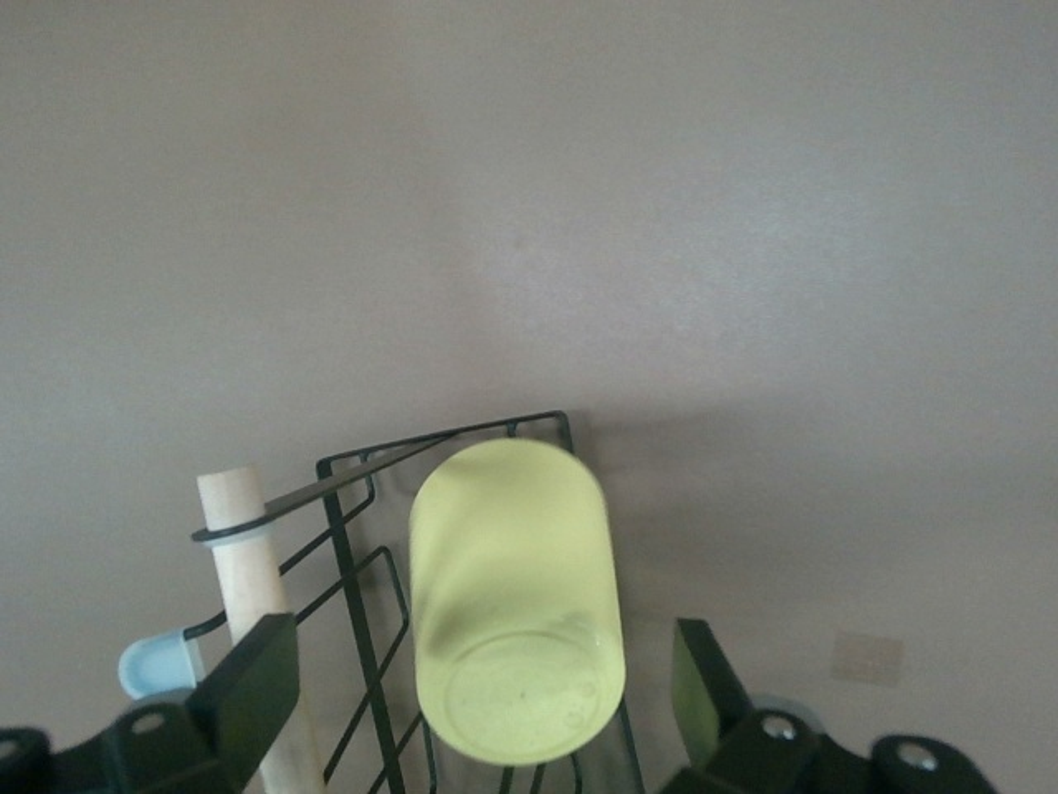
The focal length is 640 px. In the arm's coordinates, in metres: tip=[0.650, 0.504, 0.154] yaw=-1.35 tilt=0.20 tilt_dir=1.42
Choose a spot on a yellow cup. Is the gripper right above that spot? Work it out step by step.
Yellow cup: pixel (516, 616)
Going straight down, the gripper lands at: (492, 630)
Error right in the picture ~ 0.006 m
Error up in the picture ~ 0.003 m
Picture right, in the arm's axes = (cos(yaw), sin(yaw)) = (cos(-1.35), sin(-1.35)) = (0.219, -0.976)
Picture up, in the arm's axes = (-sin(yaw), cos(yaw)) = (0.976, 0.219)
Move = error right * picture right + error up * picture up = 0.006 * (0.219, -0.976) + 0.003 * (0.976, 0.219) = (0.004, -0.005) m
Target = tip + move = (0.650, 0.504) + (0.004, -0.005) = (0.654, 0.499) m
Length of the move = sqrt(0.004**2 + (-0.005)**2) = 0.006 m
Lined up (within 0.02 m)? 0.006 < 0.02, so yes
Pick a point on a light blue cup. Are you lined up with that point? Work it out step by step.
Light blue cup: pixel (162, 662)
Going straight down, the gripper lands at: (492, 630)
Error right in the picture ~ -0.099 m
Error up in the picture ~ -0.017 m
Picture right, in the arm's axes = (cos(yaw), sin(yaw)) = (cos(-1.35), sin(-1.35)) = (0.219, -0.976)
Picture up, in the arm's axes = (-sin(yaw), cos(yaw)) = (0.976, 0.219)
Move = error right * picture right + error up * picture up = -0.099 * (0.219, -0.976) + (-0.017) * (0.976, 0.219) = (-0.038, 0.093) m
Target = tip + move = (0.650, 0.504) + (-0.038, 0.093) = (0.612, 0.597) m
Length of the move = sqrt((-0.038)**2 + 0.093**2) = 0.100 m
Lined up (within 0.02 m)? 0.100 >= 0.02, so no
